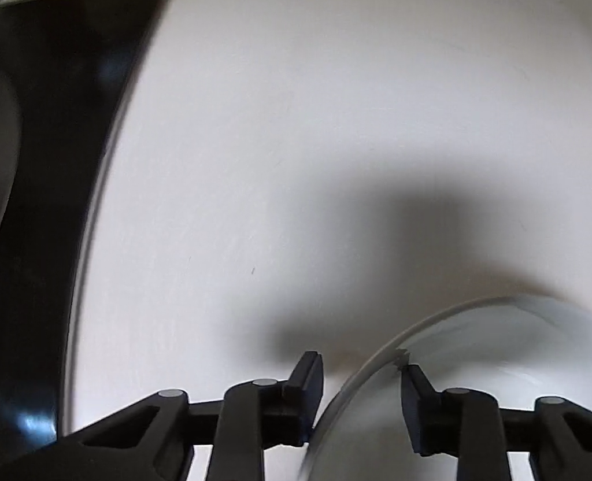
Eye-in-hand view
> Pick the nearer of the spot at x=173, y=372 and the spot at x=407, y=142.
The spot at x=173, y=372
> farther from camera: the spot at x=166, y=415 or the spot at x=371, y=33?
The spot at x=371, y=33
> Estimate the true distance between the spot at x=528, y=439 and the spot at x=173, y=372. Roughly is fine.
15 cm
